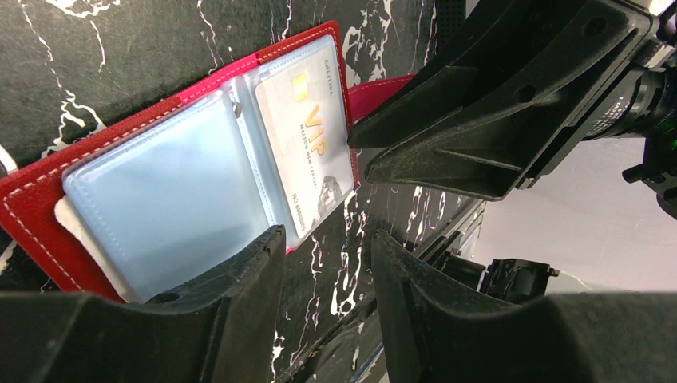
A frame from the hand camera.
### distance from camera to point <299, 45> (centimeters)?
16.0 centimeters

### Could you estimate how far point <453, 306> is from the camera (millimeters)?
68 millimeters

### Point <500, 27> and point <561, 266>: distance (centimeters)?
66.6 centimeters

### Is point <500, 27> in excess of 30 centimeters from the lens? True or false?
false

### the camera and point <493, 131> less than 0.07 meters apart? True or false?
false

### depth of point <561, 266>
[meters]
0.674 meters

